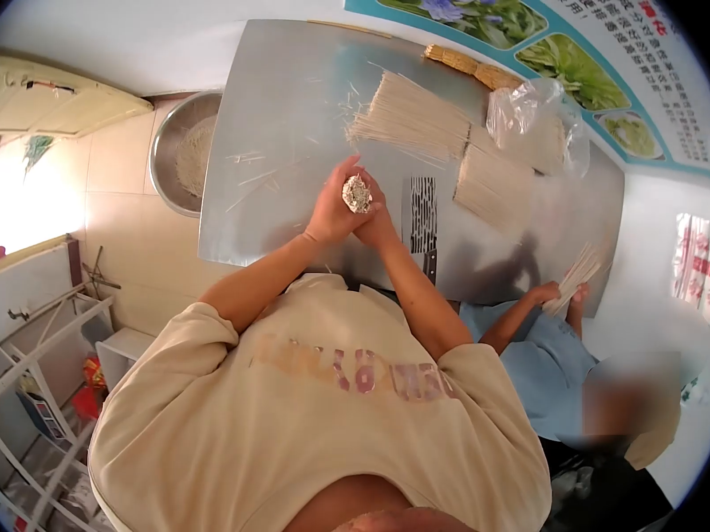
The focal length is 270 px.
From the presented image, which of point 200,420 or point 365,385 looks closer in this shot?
point 200,420

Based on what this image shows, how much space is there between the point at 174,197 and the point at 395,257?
136.2 cm

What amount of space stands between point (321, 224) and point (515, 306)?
549 mm

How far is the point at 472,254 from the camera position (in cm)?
130.5

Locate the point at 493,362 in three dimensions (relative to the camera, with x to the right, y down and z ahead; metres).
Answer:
(0.216, 0.147, 0.366)

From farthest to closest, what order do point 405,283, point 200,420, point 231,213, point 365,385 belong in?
point 231,213 > point 405,283 > point 365,385 > point 200,420

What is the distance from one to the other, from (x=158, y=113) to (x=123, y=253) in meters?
0.89

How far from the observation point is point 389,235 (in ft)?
1.64

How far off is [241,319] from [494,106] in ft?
2.54

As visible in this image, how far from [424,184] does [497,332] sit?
1.361 ft

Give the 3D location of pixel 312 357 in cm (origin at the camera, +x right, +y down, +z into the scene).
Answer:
(-4.8, 10.5, 30.0)

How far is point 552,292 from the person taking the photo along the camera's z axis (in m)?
0.63

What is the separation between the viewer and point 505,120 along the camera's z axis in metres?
0.53

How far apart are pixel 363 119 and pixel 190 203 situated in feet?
3.77

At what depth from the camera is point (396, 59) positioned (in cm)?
55.5

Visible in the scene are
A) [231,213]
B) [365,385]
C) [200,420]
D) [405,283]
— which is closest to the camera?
[200,420]

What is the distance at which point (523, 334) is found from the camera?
2.008 feet

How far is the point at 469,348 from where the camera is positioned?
1.301 ft

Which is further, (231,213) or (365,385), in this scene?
(231,213)

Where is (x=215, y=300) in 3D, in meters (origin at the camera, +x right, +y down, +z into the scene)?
(-0.205, 0.052, 0.364)

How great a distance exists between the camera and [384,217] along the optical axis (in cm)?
50.7

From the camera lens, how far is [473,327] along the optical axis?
2.564 feet
